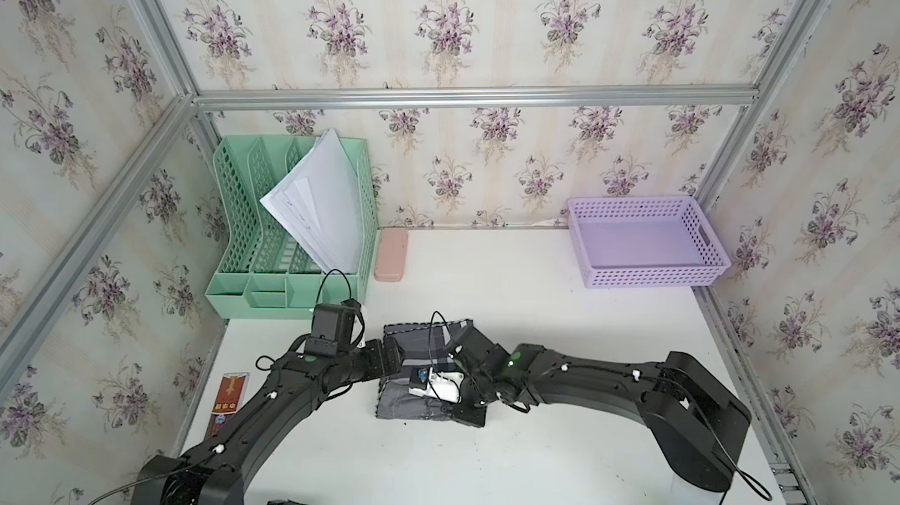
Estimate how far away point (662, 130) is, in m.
1.072
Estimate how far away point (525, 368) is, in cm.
63.8
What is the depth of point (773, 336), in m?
0.969
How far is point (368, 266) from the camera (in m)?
1.136
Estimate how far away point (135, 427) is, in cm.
81.7
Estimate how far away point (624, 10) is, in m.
0.871
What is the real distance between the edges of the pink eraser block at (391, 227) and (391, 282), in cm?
17.9
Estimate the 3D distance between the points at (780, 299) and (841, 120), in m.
0.355
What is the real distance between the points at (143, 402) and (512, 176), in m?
0.927
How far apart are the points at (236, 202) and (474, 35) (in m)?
0.674
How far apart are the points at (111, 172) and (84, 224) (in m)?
0.119
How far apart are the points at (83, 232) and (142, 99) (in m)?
0.298
